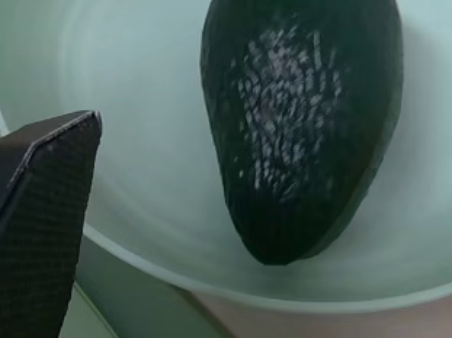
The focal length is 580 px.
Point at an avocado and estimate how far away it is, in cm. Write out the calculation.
Position in the image: (301, 89)
Endpoints: (207, 110), (401, 83)
Size in pixels = √((401 − 207)² + (110 − 83)²) = 196 px
Actual size ≈ 5.2 cm
Depth = focal length × actual size ÷ size in pixels = 580 × 5.2 ÷ 196 = 15.4 cm
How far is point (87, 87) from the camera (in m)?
0.19
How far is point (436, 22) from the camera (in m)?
0.21
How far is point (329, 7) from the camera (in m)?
0.15
